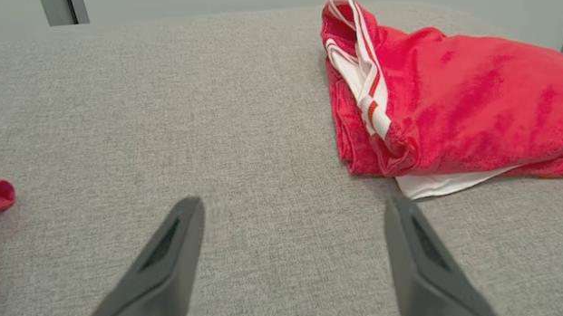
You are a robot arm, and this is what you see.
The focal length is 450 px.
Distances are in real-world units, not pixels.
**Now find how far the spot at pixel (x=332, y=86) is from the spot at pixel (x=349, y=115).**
approximately 4.0 cm

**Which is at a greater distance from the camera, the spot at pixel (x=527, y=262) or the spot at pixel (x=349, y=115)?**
the spot at pixel (x=349, y=115)

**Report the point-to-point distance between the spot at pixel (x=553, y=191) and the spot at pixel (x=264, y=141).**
approximately 15.6 cm

